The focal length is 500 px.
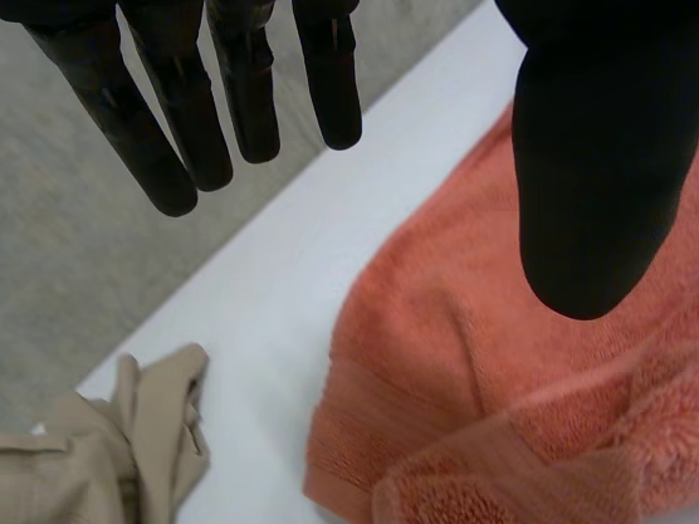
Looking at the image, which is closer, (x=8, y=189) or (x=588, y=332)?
(x=588, y=332)

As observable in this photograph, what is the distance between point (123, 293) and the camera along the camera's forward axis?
57.0 cm

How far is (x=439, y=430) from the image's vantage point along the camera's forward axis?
0.727 ft

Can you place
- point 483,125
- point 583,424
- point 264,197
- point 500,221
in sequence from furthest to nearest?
point 264,197 > point 483,125 > point 500,221 > point 583,424

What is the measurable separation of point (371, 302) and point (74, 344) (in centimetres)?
42.9

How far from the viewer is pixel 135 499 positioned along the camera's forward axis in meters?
0.293

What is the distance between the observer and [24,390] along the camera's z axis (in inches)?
21.34

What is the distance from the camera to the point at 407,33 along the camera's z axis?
68.2cm

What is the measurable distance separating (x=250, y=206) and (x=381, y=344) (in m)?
0.389

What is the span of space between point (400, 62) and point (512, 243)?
47.4 centimetres

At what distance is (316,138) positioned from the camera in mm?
632

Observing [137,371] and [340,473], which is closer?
[340,473]

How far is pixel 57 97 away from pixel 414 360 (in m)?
0.463

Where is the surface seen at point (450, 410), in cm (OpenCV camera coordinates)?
(4.6, 6.8, 22.7)

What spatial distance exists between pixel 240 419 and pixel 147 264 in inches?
12.18

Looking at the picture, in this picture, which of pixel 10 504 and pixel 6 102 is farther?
pixel 6 102

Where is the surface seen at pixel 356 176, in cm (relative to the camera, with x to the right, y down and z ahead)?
(0.7, -9.0, 52.4)

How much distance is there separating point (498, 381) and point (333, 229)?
0.264 m

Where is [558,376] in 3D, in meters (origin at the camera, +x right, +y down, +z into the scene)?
(0.090, 0.049, 0.214)

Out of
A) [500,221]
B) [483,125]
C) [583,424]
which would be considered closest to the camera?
[583,424]

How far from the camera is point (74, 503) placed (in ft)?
0.751

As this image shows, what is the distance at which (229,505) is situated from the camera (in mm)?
283

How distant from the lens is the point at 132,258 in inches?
22.24
